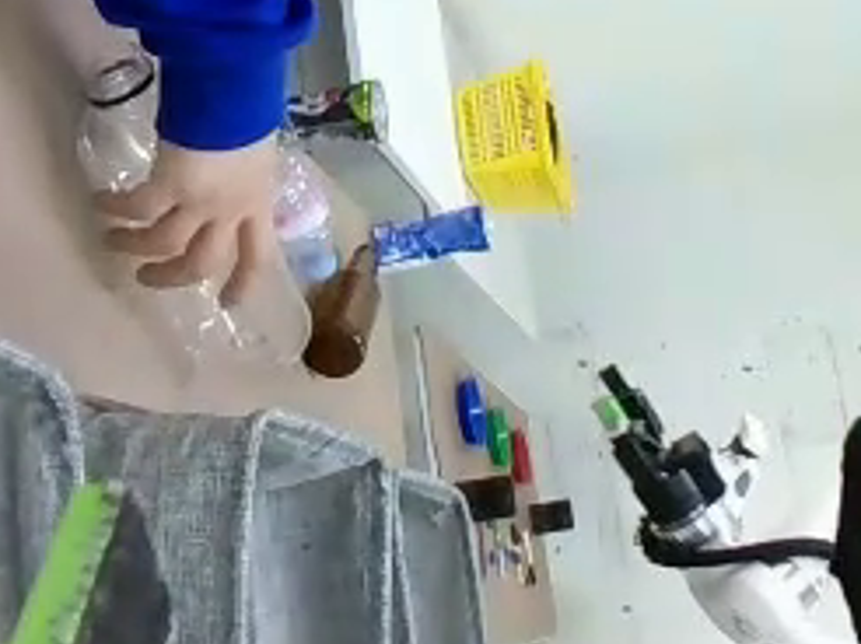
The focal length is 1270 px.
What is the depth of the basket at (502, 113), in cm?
256.8
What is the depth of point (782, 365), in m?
3.757
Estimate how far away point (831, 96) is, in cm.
366.9
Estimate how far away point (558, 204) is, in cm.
255.9
